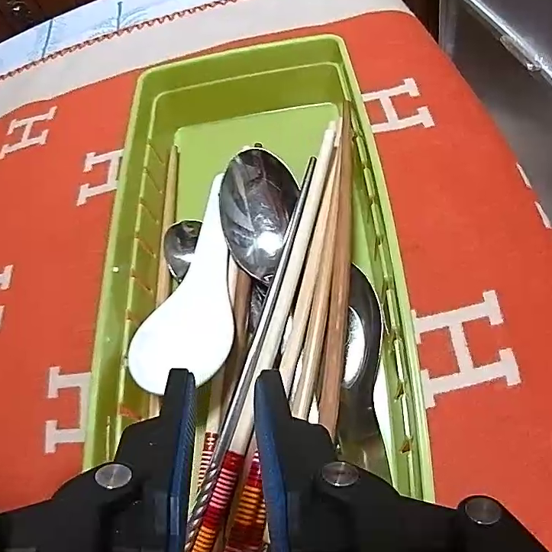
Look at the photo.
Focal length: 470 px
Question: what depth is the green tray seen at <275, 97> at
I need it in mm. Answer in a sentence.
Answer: The estimated depth of the green tray seen at <275, 97> from the camera is 268 millimeters.

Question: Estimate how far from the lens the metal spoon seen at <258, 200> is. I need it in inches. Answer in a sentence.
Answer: The distance from the camera to the metal spoon seen at <258, 200> is 8.2 inches.

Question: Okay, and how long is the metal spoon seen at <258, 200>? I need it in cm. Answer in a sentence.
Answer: The span of the metal spoon seen at <258, 200> along its longest direction is 5.4 centimeters.

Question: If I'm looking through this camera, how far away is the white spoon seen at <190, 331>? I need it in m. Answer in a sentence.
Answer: The white spoon seen at <190, 331> is at a depth of 0.193 meters.

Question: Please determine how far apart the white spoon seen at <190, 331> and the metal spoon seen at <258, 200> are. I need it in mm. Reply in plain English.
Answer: Straight-line distance, the white spoon seen at <190, 331> to the metal spoon seen at <258, 200>: 66 millimeters.

